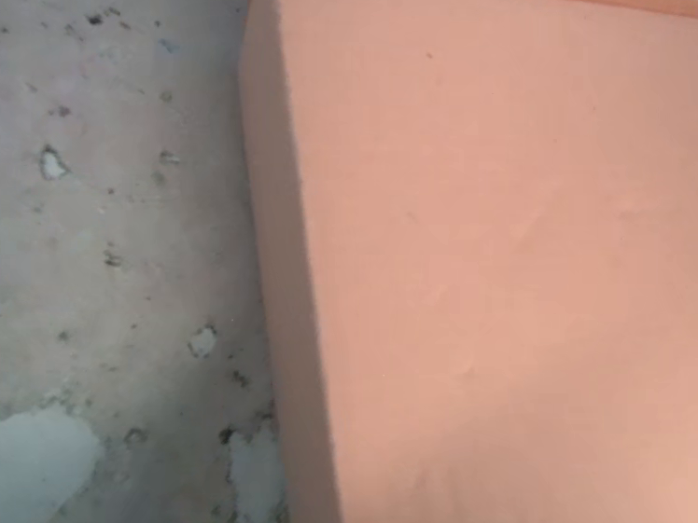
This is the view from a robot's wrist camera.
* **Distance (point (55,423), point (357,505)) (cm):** 6
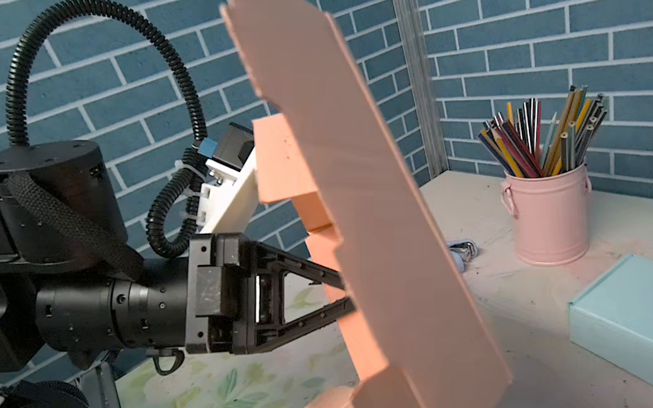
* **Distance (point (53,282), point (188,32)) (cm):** 50
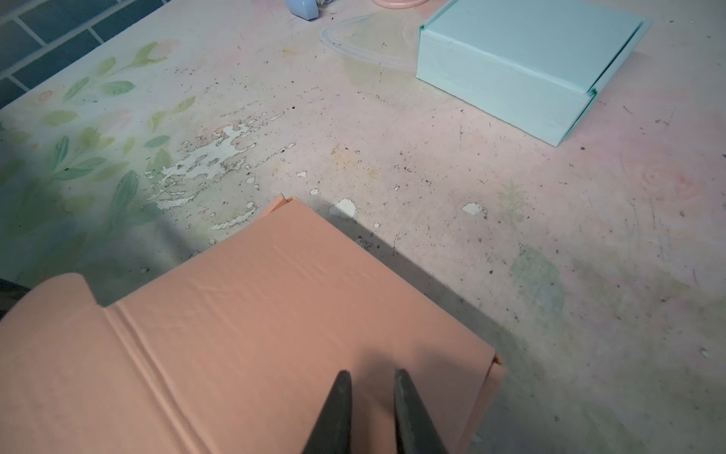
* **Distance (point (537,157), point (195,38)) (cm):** 45
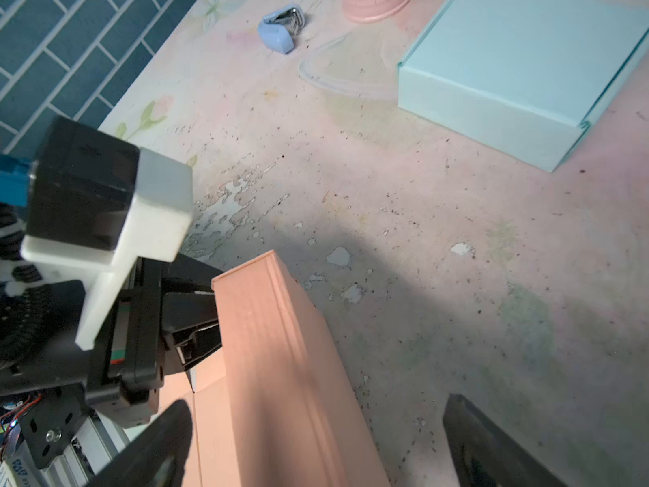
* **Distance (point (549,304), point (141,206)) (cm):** 25
